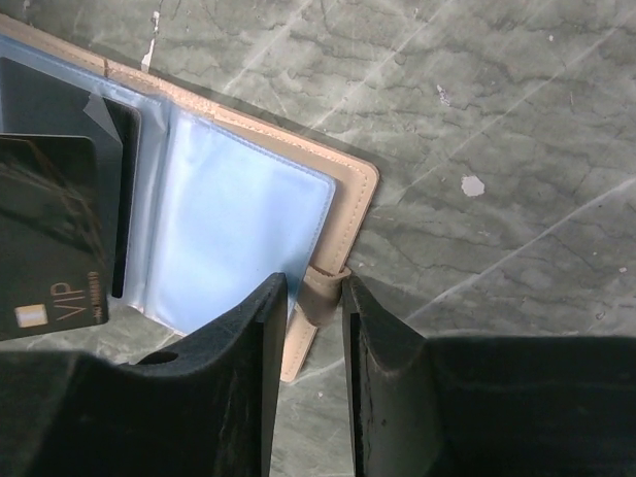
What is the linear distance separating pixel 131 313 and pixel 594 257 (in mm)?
193

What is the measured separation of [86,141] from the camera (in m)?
0.14

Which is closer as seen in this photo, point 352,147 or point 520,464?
point 520,464

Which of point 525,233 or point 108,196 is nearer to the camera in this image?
point 525,233

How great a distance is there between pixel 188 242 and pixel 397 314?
0.09m

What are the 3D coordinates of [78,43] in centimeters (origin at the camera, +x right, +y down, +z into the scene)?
(-8.5, -6.9, 14.4)

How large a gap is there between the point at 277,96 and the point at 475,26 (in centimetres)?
6.3

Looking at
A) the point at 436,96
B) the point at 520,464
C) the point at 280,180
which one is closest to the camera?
the point at 520,464

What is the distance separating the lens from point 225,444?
67 millimetres

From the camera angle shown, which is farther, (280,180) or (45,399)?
(280,180)

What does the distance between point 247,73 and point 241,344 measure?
3.54 inches

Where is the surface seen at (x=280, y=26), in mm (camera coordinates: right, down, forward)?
(-11, -65, 123)

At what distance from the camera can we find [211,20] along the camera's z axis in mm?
128

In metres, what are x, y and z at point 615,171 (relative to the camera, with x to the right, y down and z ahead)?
(0.088, -0.020, 0.115)

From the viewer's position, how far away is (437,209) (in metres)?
0.14

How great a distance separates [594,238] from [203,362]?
4.80 inches

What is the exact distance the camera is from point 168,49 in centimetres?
13.6

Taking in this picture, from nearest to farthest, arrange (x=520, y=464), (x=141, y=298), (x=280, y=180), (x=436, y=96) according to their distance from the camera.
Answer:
(x=520, y=464), (x=436, y=96), (x=280, y=180), (x=141, y=298)

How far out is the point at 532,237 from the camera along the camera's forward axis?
130 mm

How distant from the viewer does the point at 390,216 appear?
140 mm

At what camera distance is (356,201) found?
138 millimetres

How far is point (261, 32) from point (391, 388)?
117 mm

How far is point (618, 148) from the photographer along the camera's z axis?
11.3cm
